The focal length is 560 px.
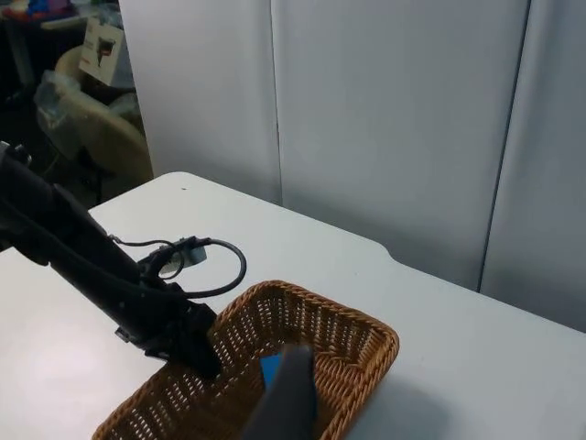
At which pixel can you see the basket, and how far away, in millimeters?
(366, 331), 649 millimeters

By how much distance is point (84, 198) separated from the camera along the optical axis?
244.4 cm

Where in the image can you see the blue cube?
[270, 368]

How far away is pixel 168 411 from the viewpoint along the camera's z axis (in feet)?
1.935

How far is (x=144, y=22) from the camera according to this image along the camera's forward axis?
3.665 ft

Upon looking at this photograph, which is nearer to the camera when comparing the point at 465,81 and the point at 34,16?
the point at 465,81

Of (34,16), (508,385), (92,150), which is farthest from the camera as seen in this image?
(34,16)

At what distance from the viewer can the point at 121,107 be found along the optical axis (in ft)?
6.960

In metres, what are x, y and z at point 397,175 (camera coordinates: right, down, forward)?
(0.169, -0.097, 0.890)

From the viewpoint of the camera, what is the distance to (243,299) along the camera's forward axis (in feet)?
2.247

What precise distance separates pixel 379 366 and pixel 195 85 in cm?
72.9

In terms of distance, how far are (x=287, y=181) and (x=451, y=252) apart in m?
0.342

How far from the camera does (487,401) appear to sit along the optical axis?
63.6cm

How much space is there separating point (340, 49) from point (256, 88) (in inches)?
8.02

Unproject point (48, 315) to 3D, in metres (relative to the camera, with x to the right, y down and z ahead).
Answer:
(-0.334, 0.110, 0.774)

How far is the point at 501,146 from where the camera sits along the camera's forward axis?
2.479ft

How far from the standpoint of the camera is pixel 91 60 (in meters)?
2.183

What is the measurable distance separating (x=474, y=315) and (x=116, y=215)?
63.9cm

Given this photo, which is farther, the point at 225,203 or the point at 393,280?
the point at 225,203
